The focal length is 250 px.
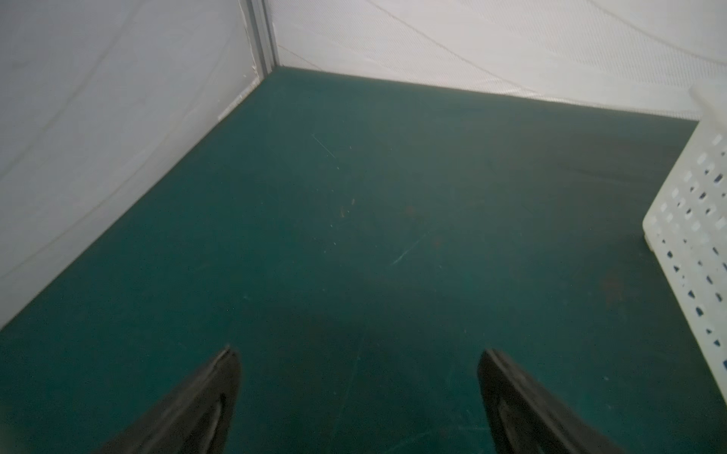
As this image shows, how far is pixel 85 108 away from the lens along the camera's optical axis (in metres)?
0.225

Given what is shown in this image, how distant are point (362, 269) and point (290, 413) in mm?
94

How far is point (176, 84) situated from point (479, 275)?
0.381 meters

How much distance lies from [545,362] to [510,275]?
0.057 metres

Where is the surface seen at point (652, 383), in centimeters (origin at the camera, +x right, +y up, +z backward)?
(17.5, -9.1, -15.1)

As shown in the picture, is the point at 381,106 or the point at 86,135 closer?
the point at 86,135

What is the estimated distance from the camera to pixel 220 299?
180 millimetres

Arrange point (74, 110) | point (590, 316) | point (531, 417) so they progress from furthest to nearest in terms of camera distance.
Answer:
point (74, 110)
point (590, 316)
point (531, 417)

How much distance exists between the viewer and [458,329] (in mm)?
170

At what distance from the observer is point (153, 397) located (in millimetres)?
145

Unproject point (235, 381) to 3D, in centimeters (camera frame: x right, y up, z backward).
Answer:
(-4.6, -5.6, -9.4)

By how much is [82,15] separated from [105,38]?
0.76 inches

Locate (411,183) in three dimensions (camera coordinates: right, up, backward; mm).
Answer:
(52, 34, -257)

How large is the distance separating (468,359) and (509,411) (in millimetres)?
84

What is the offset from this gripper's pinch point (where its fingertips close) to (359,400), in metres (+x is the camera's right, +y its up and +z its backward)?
(0.000, -0.046, -0.050)

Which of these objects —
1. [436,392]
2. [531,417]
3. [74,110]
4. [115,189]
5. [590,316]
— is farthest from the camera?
[115,189]

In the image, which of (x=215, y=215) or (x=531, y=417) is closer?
(x=531, y=417)

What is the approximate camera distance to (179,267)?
0.640ft

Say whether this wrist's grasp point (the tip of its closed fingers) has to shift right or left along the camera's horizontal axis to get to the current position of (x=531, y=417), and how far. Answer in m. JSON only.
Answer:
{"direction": "right", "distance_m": 0.046}

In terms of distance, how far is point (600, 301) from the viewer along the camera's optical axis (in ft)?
0.596

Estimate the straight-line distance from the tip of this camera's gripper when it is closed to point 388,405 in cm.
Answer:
7.0

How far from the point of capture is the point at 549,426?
62 millimetres

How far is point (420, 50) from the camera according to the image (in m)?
0.376

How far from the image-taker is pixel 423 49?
1.228 feet

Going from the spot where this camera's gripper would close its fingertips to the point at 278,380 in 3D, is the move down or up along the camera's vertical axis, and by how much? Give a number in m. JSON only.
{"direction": "down", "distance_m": 0.038}

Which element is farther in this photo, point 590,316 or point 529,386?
point 590,316
